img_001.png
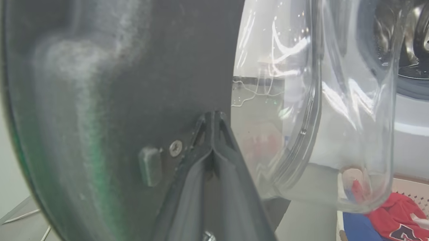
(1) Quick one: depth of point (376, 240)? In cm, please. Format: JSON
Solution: {"answer_cm": 43.4}
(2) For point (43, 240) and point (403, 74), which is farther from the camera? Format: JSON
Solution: {"answer": "point (43, 240)"}
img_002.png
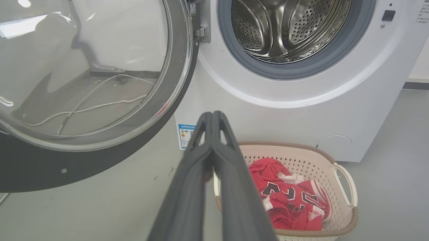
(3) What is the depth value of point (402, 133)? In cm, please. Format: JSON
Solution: {"answer_cm": 81.8}
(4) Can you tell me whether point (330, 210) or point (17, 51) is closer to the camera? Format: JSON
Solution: {"answer": "point (17, 51)"}
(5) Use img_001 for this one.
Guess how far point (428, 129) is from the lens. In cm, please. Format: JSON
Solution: {"answer_cm": 43.6}
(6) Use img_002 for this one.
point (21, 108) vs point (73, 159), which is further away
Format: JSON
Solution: {"answer": "point (73, 159)"}
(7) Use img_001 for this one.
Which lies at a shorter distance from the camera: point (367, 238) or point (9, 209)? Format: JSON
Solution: {"answer": "point (367, 238)"}
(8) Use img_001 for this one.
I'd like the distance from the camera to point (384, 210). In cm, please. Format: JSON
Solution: {"answer_cm": 46.7}
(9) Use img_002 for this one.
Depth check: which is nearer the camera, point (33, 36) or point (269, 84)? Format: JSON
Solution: {"answer": "point (33, 36)"}
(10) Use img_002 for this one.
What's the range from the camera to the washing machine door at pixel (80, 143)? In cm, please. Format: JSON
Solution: {"answer_cm": 27.4}
